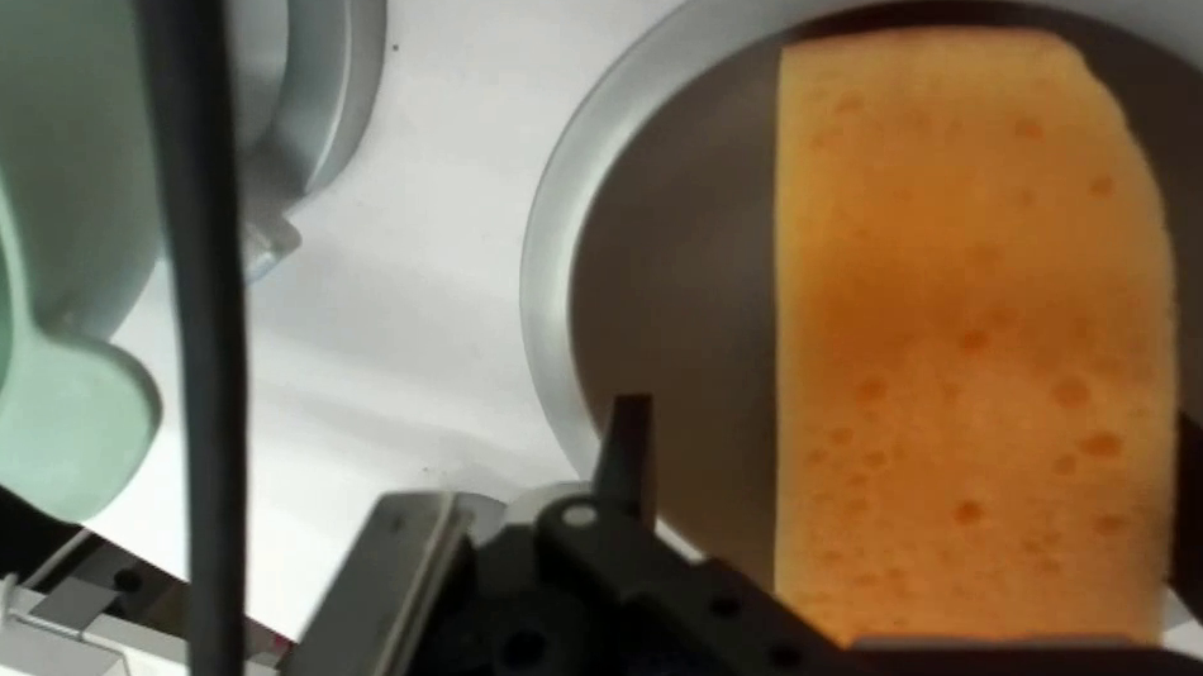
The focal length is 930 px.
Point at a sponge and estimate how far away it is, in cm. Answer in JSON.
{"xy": [978, 355], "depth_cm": 13.0}
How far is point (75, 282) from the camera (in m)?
0.126
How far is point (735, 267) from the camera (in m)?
0.180
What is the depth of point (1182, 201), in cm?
15.7
